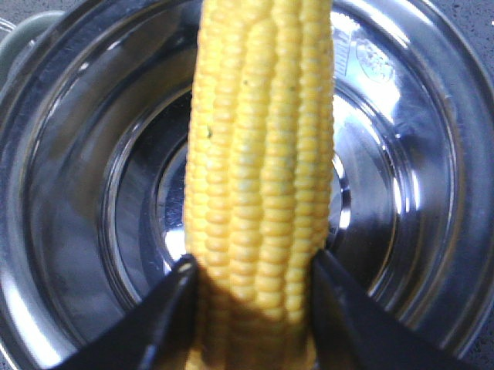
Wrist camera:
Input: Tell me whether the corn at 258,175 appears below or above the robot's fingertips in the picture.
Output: above
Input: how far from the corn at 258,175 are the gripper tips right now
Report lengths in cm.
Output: approx. 3.5 centimetres
